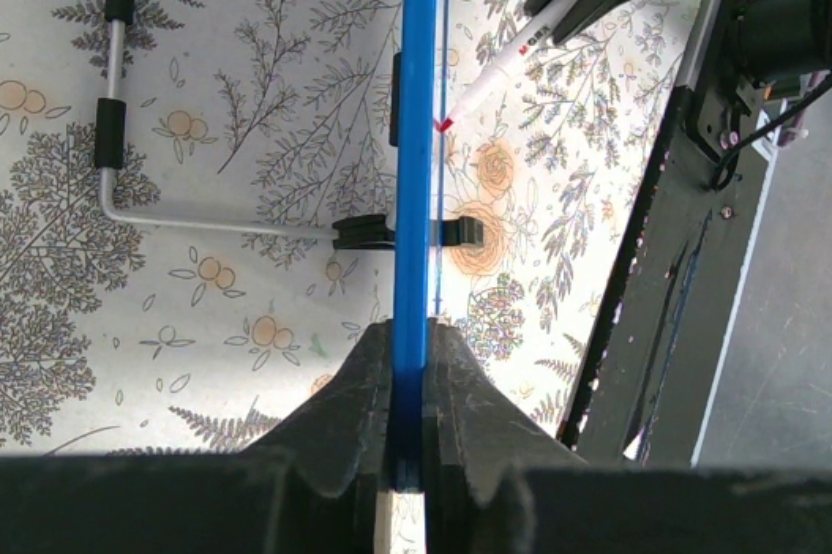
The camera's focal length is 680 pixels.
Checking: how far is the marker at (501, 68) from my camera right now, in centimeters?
27.4
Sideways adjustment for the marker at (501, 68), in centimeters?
right 3.2
